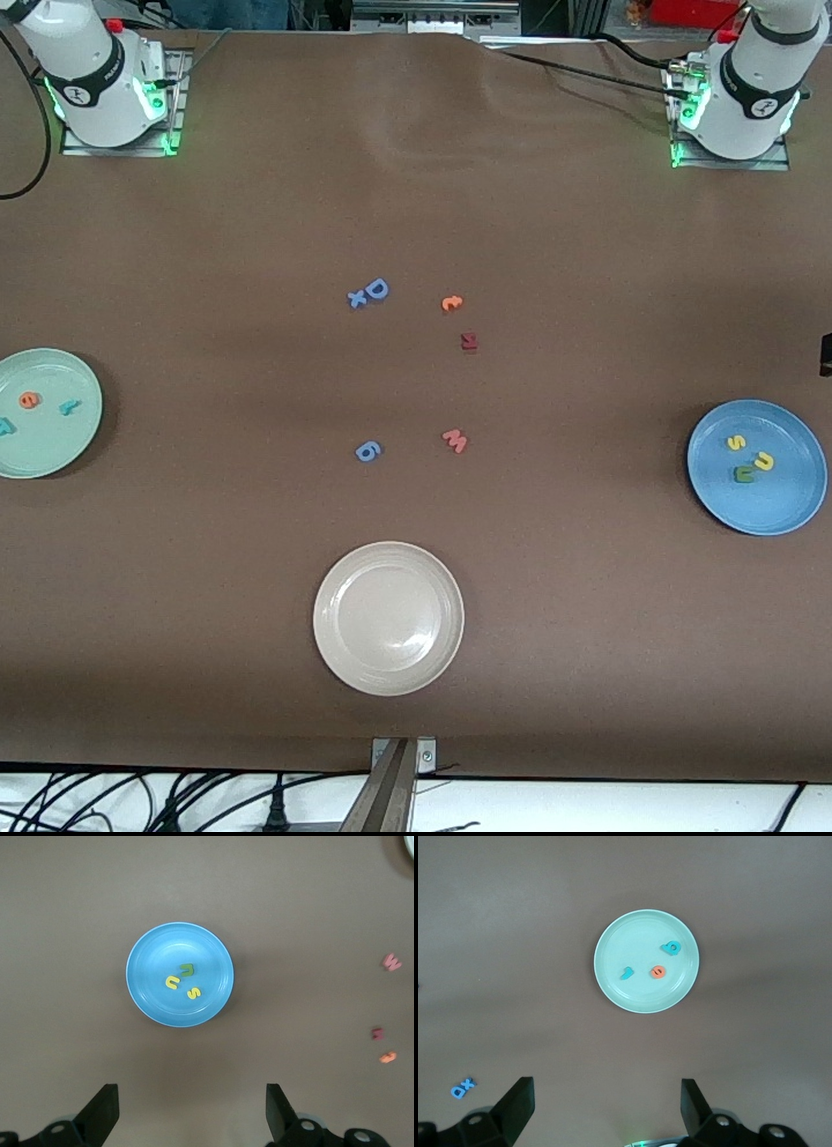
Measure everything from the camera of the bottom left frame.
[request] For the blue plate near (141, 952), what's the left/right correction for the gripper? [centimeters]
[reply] 11.4cm left
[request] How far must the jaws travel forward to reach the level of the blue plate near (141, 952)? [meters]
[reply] 0.305m
